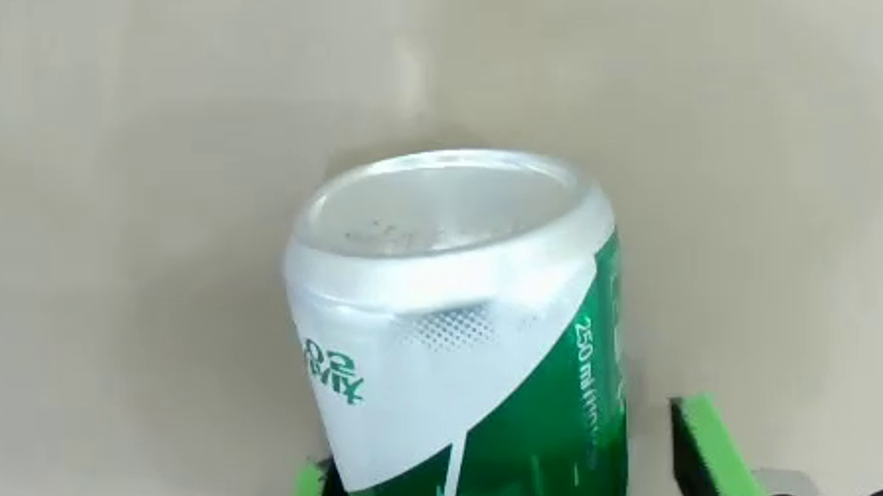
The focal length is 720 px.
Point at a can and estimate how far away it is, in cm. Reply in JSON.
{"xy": [451, 275], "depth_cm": 8.8}
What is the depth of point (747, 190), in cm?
13.4
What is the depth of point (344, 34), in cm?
11.5
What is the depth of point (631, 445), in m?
0.154
